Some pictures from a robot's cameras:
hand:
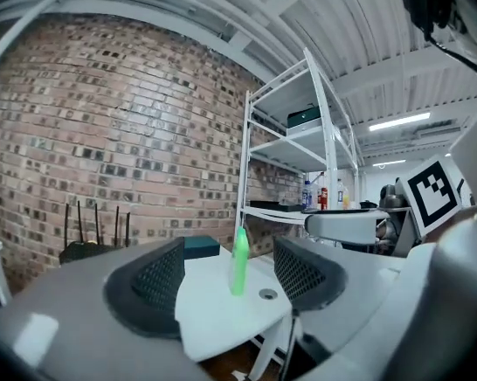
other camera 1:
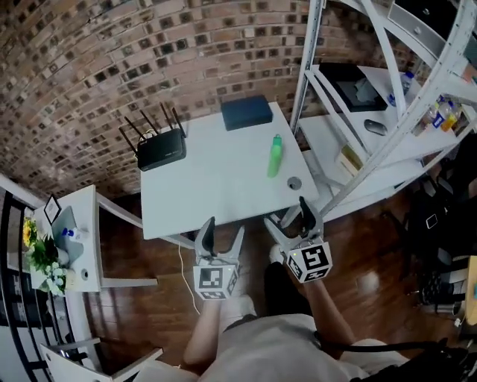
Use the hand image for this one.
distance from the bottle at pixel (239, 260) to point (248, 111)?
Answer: About 101.8 cm.
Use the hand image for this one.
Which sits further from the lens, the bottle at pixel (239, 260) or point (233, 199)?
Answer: Point (233, 199).
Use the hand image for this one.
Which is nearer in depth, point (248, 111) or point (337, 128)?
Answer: Point (337, 128).
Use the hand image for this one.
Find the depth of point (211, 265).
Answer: About 58.3 cm.
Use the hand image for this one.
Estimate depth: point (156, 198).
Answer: About 63.2 cm.
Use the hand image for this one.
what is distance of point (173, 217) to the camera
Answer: About 69.0 cm.
